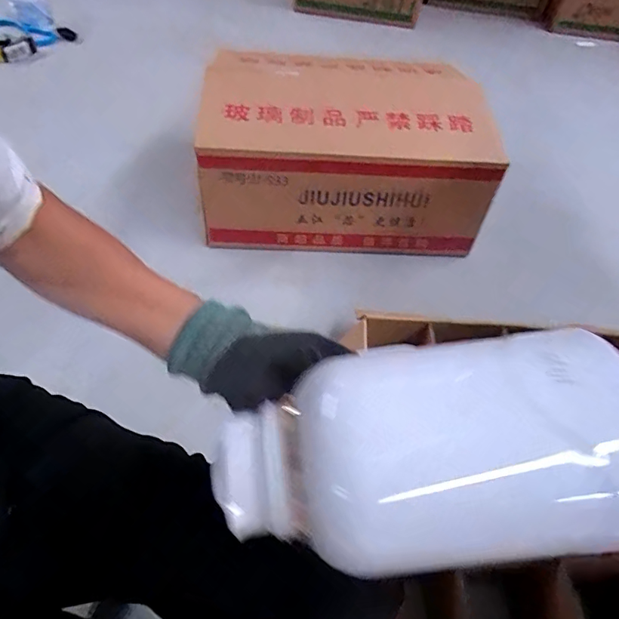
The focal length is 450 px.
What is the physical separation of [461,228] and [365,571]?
999mm

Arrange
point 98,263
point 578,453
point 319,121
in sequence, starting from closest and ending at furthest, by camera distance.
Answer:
point 578,453 → point 98,263 → point 319,121

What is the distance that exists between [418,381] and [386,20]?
2.790m

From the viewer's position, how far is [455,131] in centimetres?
102.0

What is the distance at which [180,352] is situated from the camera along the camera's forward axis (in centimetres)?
32.1

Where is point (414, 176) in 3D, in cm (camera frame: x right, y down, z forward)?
(23.4, -29.8, 100.5)

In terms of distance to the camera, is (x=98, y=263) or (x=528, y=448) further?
(x=98, y=263)

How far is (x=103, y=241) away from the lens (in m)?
0.358

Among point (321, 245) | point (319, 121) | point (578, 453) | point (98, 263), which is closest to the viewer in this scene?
point (578, 453)

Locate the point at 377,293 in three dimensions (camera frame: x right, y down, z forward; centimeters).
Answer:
(17.5, -4.2, 116.8)

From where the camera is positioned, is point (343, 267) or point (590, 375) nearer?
point (590, 375)

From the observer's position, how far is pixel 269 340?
320 mm

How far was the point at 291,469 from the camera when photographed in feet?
0.794

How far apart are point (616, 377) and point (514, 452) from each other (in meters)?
0.063

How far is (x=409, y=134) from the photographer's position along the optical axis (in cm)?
102.5

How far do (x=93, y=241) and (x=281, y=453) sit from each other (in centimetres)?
22.9

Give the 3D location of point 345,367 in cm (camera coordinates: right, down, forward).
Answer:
(2.2, 3.5, 27.4)

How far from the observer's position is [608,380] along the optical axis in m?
0.224

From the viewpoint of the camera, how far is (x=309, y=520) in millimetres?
236

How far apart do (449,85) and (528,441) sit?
49.57 inches

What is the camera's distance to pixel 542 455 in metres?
0.217

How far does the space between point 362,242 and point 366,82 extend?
0.526 m

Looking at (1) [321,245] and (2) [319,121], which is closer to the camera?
(2) [319,121]
